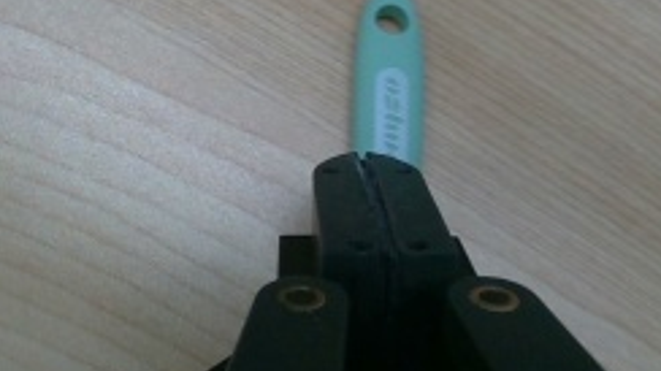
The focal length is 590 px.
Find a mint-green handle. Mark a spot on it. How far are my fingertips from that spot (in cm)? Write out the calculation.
Where the fingertips would meet: at (357, 199), depth ≈ 11.2 cm
Mint-green handle: at (388, 41), depth ≈ 12.9 cm
Ahead = object depth − fingertip depth = 12.9 − 11.2 = 1.7 cm
Right of the fingertips ≈ 0.8 cm
Down from the fingertips ≈ -3.3 cm
Distance = √(ahead² + right² + down²) = √(1.7² + 0.8² + (-3.3)²) = 3.8 cm
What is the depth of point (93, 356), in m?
0.12
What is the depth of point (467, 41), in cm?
13.8
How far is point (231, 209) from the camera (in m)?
0.12
